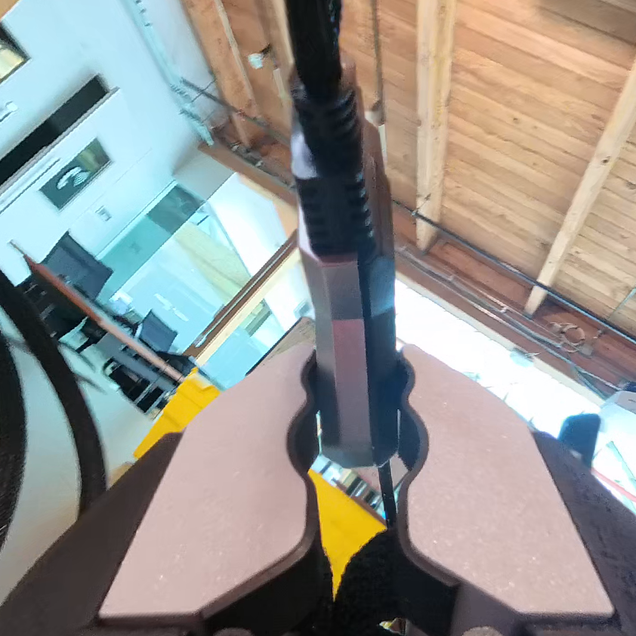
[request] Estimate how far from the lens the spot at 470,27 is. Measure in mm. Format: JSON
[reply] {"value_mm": 3156}
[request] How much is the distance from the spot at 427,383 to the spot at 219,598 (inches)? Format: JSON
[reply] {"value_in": 2.4}
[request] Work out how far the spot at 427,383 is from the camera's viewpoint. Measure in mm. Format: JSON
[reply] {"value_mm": 104}
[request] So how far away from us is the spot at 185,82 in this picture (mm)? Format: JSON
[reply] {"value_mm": 5405}
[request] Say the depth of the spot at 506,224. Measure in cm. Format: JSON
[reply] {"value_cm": 418.8}
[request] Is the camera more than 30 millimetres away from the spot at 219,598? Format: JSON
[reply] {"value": true}
